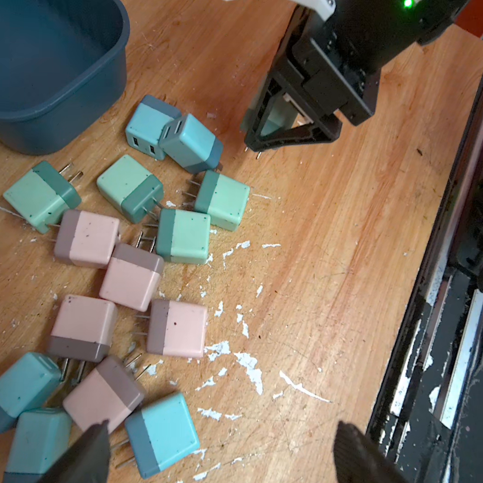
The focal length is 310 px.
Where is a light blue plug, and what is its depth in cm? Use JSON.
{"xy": [162, 435], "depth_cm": 22.0}
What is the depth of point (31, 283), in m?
0.262
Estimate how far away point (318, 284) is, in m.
0.301
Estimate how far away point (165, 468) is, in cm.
21.8
